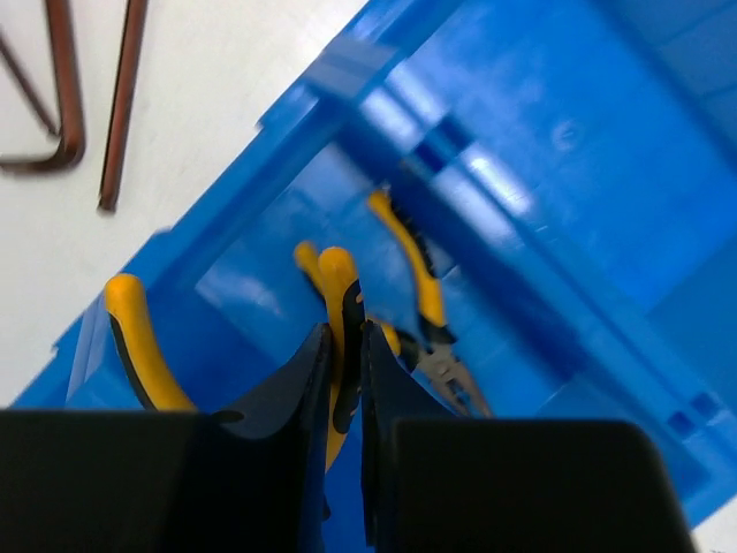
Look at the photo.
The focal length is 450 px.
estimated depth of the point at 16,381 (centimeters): 28
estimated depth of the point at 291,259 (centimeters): 26
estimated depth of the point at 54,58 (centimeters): 25
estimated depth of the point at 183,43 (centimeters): 25
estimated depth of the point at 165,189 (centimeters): 26
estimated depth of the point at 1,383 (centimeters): 28
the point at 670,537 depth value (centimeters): 3
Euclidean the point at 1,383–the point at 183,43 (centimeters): 24
